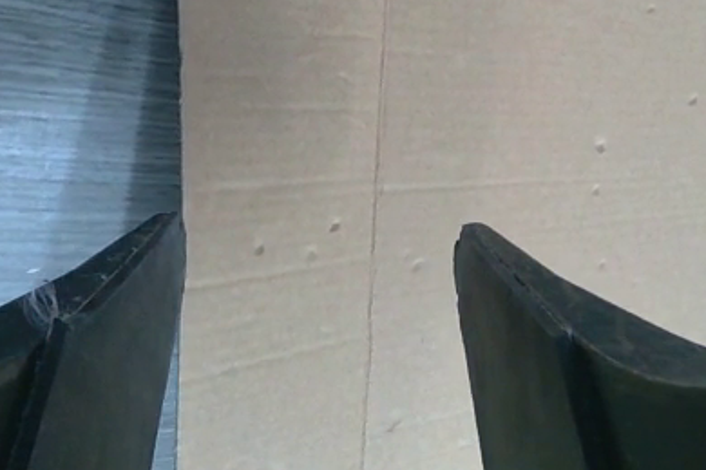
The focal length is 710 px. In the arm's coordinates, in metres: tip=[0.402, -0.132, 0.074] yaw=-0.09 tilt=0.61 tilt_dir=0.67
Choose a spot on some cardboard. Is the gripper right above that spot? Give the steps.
Cardboard: pixel (424, 53)
Where the gripper would land: (236, 134)
Offset right in the picture ~ 0.060 m
Offset up in the picture ~ 0.011 m
Picture right, in the arm's axes = (cos(yaw), sin(yaw)) = (cos(-0.09), sin(-0.09)) = (0.996, -0.090)
Picture up, in the arm's axes = (-sin(yaw), cos(yaw)) = (0.090, 0.996)
Move = offset right * picture right + offset up * picture up = 0.060 * (0.996, -0.090) + 0.011 * (0.090, 0.996) = (0.061, 0.006) m
Target = tip + move = (0.402, -0.132) + (0.061, 0.006) = (0.463, -0.126) m
Length of the move = sqrt(0.061**2 + 0.006**2) = 0.061 m
Lined up (within 0.02 m)? 0.061 >= 0.02, so no
